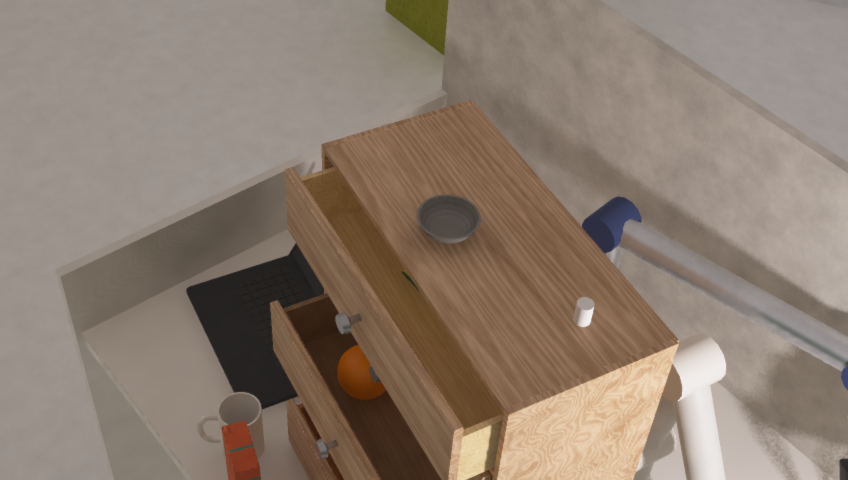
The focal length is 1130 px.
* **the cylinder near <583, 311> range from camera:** 129 centimeters
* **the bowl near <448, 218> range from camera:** 142 centimeters
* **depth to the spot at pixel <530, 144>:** 221 centimeters
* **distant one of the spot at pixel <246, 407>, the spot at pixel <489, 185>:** the spot at pixel <246, 407>
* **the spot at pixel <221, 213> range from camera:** 213 centimeters
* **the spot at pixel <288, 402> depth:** 184 centimeters
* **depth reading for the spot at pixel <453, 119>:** 156 centimeters
